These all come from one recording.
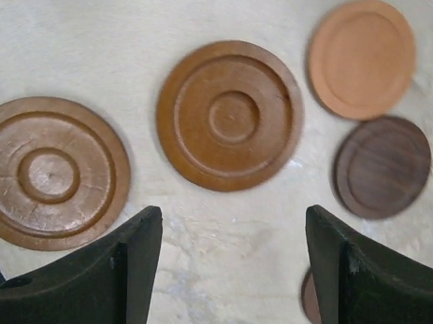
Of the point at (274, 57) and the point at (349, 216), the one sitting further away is the point at (349, 216).
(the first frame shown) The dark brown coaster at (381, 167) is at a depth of 29.9cm.
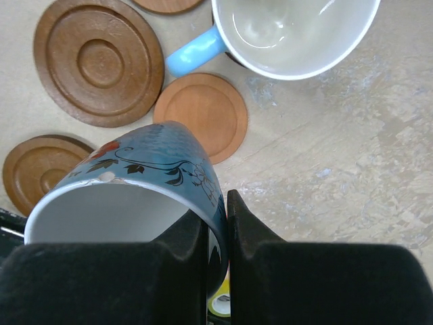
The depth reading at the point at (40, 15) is 22.1cm.
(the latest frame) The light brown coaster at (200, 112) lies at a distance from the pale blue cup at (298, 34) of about 10.5cm.
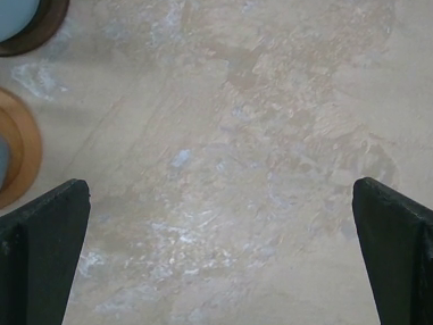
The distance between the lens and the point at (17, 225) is 10.3cm.
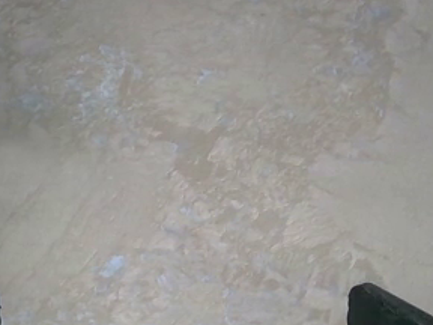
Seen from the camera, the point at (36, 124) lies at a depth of 31.9cm.
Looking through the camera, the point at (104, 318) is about 32.2cm away.
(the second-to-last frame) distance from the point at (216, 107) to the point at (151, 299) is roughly 15.1cm
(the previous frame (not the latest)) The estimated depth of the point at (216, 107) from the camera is 32.0cm.
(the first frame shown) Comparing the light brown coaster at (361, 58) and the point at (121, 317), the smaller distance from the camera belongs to the point at (121, 317).
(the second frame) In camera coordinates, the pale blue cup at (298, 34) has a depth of 21.0cm.
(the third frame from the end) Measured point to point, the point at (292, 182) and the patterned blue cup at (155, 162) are 21.2cm apart.
